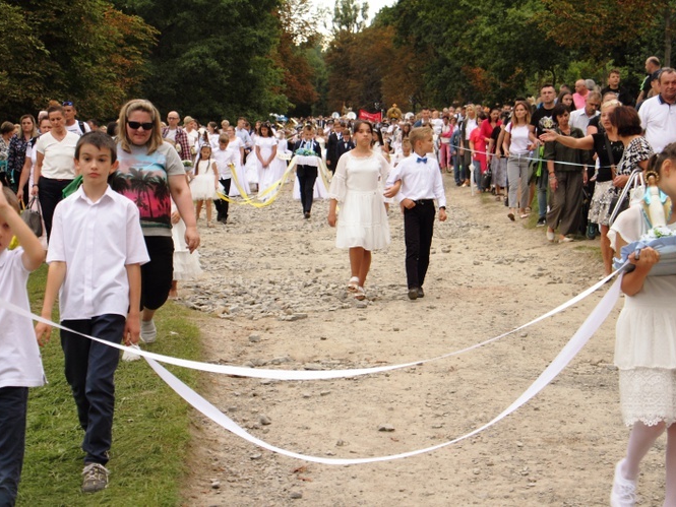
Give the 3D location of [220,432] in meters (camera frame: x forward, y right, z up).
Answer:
(6.96, -0.83, -1.26)

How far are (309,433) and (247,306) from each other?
4959 mm

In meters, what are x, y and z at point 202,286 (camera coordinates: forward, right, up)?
(13.10, -1.79, -0.43)

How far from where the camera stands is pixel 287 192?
3250 centimetres

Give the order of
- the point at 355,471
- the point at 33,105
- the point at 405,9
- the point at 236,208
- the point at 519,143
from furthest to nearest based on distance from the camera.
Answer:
the point at 405,9
the point at 33,105
the point at 236,208
the point at 519,143
the point at 355,471

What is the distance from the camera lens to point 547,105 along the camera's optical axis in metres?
16.9

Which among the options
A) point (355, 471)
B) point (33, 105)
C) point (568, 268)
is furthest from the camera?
point (33, 105)

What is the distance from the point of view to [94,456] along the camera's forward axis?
5.53m

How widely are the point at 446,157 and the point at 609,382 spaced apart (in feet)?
88.5

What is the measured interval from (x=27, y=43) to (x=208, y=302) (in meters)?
23.6

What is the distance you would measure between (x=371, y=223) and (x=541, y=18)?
62.1 ft

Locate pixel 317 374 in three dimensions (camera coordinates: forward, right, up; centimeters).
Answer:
(499, -10, -61)

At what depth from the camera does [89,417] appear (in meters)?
5.51

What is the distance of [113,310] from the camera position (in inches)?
217

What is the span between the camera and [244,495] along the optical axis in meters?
5.71

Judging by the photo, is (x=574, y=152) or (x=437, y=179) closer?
(x=437, y=179)

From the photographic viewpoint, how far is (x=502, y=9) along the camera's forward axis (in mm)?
38034

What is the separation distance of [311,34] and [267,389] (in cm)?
7037

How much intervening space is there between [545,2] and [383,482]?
23.1 m

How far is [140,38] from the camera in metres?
46.6

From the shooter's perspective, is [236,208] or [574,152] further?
[236,208]

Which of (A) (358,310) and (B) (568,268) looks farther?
(B) (568,268)

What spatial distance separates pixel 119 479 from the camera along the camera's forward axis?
5.63 meters
